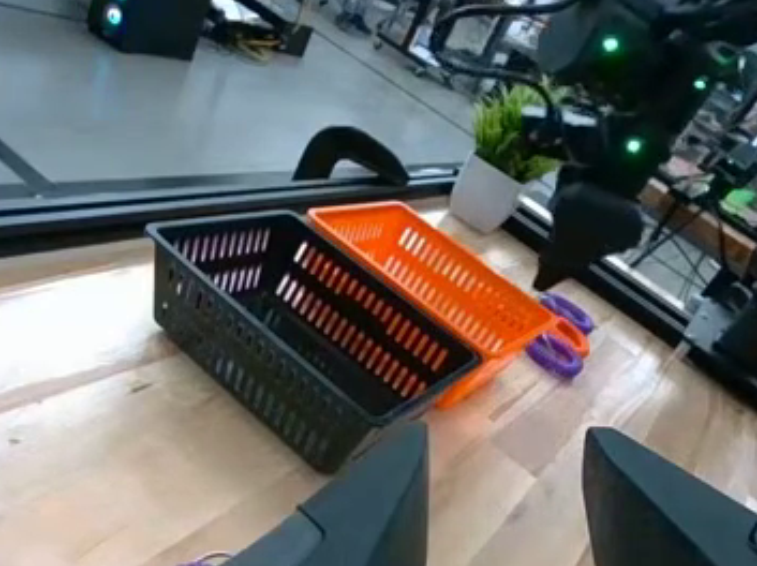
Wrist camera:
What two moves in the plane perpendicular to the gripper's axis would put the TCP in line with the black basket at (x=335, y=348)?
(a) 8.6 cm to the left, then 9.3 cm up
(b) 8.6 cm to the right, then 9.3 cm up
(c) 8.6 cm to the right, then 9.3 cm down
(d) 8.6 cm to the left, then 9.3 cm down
(d)

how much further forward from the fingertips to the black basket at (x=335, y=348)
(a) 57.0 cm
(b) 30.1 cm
(b)

